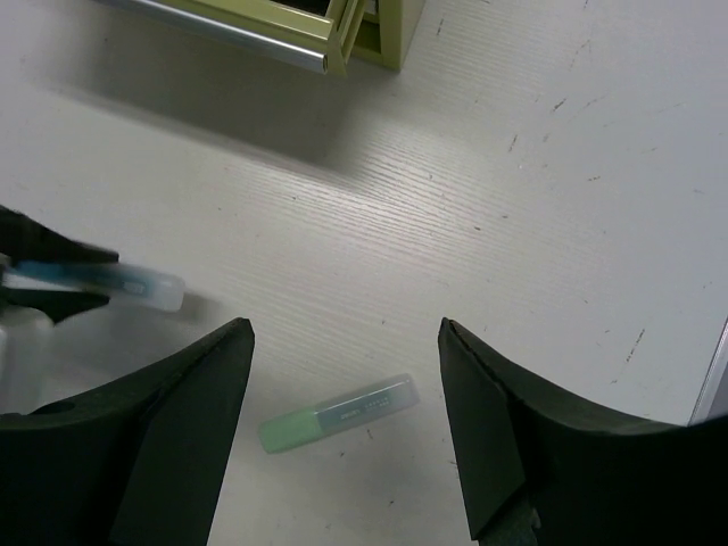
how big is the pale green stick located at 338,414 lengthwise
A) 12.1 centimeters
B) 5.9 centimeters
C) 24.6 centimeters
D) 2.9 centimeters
A
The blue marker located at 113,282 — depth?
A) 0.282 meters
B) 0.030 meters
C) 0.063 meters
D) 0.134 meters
A
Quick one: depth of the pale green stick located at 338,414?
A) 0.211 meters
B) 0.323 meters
B
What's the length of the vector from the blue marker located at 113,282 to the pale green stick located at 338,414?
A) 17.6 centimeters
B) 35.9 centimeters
A
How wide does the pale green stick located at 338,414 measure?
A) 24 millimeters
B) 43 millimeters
A
